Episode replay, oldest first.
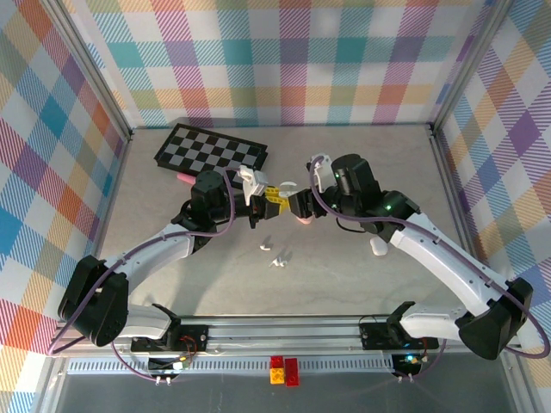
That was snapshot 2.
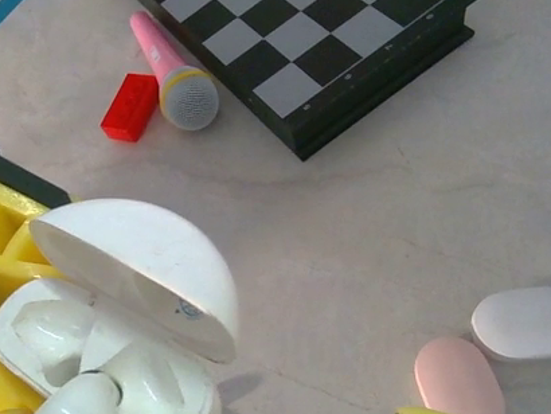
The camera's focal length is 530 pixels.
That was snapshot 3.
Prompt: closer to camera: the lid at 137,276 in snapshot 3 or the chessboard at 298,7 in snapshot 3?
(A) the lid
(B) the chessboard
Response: A

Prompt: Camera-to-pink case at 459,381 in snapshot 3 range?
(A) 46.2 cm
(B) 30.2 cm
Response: B

